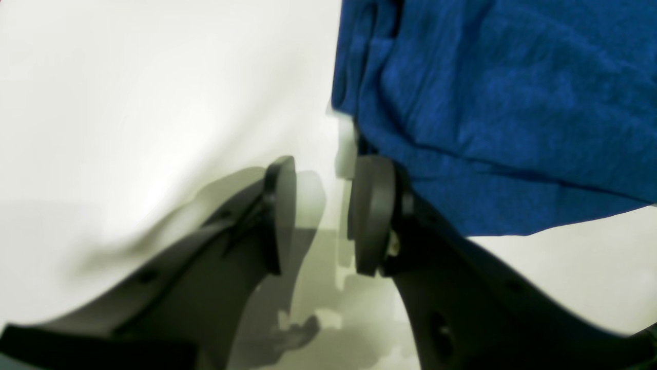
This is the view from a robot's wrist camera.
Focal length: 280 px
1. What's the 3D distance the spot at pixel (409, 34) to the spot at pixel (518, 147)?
10.2 centimeters
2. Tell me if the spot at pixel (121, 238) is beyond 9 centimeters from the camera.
yep
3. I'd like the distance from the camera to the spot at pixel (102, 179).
11.8 centimeters
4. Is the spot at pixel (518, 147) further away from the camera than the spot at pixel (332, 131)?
yep
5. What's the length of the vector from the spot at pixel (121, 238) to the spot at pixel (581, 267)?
32.1 centimeters
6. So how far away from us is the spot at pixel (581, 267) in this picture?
22.9 centimeters
